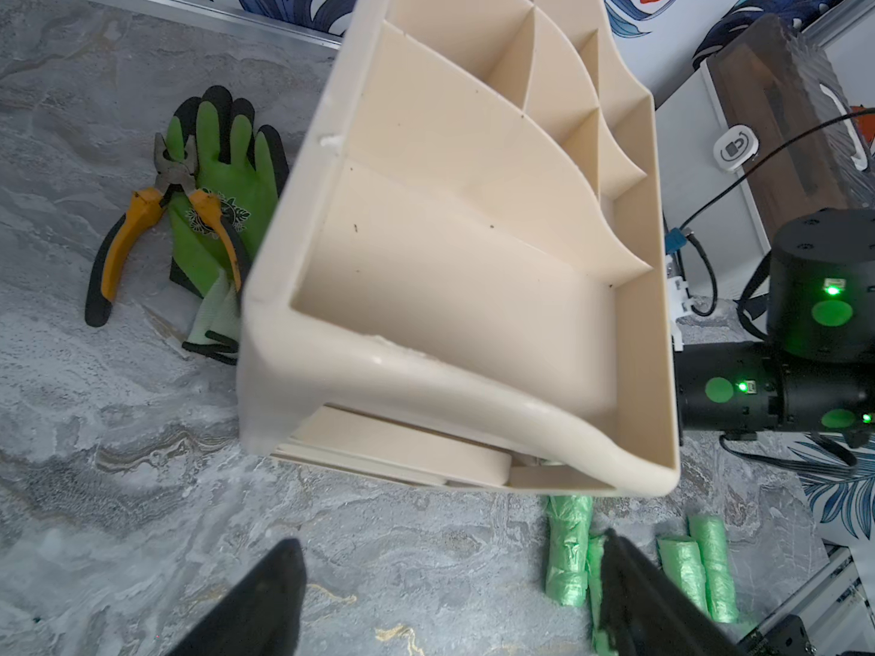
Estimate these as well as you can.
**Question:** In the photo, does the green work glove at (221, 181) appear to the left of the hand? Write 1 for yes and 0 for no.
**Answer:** 1

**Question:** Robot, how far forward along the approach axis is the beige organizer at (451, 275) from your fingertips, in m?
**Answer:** about 0.090 metres

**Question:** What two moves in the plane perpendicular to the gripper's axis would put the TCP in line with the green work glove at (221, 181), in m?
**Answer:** 0.203 metres left, then 0.042 metres up

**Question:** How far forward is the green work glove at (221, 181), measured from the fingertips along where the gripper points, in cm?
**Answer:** about 30.3 centimetres

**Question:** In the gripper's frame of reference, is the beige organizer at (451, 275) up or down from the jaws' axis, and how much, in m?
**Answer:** 0.036 metres up

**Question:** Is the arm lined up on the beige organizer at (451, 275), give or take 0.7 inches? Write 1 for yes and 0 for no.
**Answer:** 0

